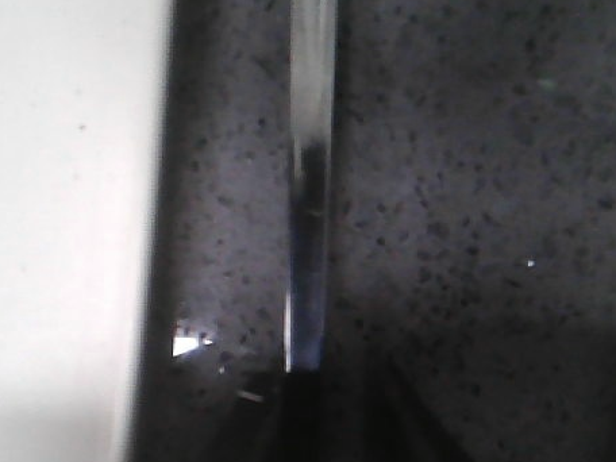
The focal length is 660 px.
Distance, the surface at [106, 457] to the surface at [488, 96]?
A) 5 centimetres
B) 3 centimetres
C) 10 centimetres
C) 10 centimetres
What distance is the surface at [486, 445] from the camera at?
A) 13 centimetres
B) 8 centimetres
A) 13 centimetres
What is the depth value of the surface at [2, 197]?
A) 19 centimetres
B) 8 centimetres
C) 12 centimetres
C) 12 centimetres
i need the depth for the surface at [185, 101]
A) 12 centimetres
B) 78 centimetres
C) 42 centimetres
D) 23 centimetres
A) 12 centimetres
